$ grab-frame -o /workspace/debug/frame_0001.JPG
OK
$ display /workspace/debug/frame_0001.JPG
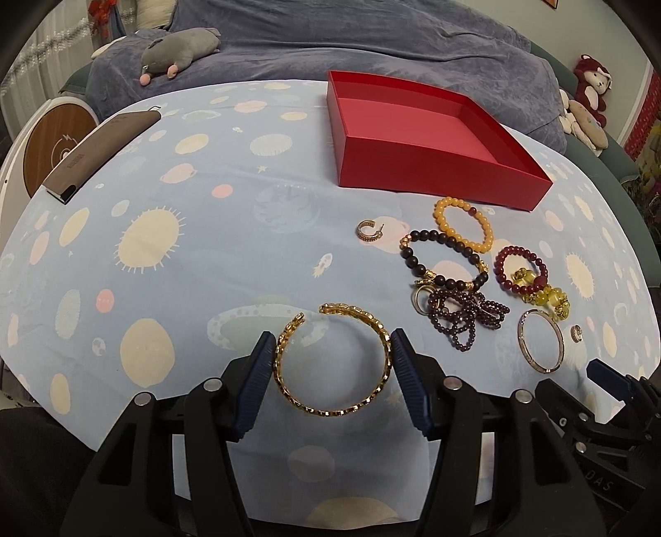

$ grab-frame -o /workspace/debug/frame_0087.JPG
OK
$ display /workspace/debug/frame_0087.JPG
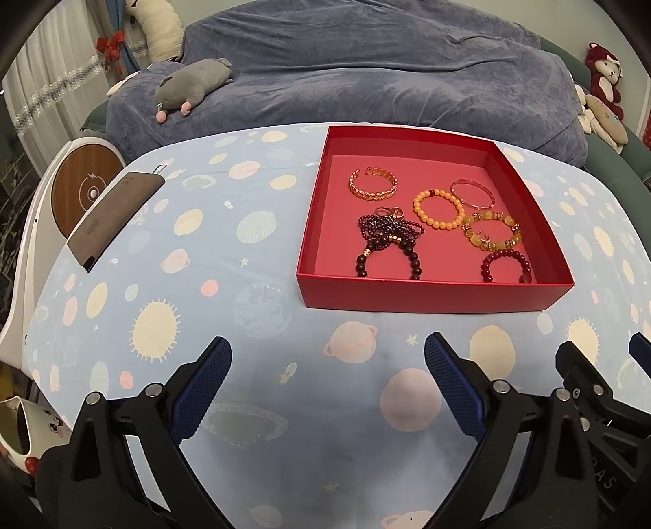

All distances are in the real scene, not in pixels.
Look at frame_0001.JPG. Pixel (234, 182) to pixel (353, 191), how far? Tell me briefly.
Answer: About 10.7 cm apart.
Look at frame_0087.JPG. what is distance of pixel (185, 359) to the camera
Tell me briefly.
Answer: 18.7 cm from the camera.
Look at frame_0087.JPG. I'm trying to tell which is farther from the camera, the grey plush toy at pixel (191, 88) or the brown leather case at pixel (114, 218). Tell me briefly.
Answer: the grey plush toy
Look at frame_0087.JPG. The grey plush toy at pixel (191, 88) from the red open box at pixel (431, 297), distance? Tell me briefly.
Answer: Around 112.2 cm, point to point.
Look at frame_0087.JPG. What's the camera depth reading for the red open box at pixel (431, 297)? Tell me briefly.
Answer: 17.1 cm.
